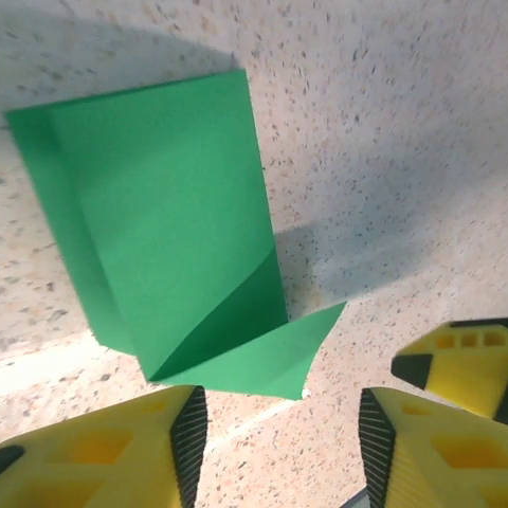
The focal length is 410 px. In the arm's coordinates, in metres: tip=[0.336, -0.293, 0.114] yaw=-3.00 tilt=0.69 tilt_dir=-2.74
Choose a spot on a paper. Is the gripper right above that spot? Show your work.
Paper: pixel (146, 175)
Going straight down, the gripper lands at: (158, 301)
Offset right in the picture ≈ 0.002 m
Offset up in the picture ≈ 0.044 m
Picture right, in the arm's axes = (cos(yaw), sin(yaw)) = (cos(-3.00), sin(-3.00)) = (-0.990, -0.141)
Picture up, in the arm's axes = (-sin(yaw), cos(yaw)) = (0.141, -0.990)
Move = offset right × picture right + offset up × picture up = 0.002 × (-0.990, -0.141) + 0.044 × (0.141, -0.990) = (0.004, -0.044) m
Goal = tip + move = (0.336, -0.293) + (0.004, -0.044) = (0.340, -0.337) m
Length of the move = √(0.004² + (-0.044)²) = 0.044 m
Lined up (within 0.02 m)? 0.044 ≥ 0.02, so no
